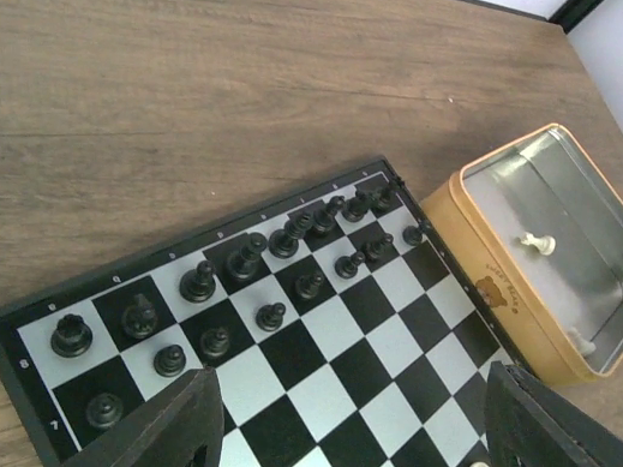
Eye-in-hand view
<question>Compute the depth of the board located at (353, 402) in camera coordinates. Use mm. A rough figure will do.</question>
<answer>around 276 millimeters</answer>
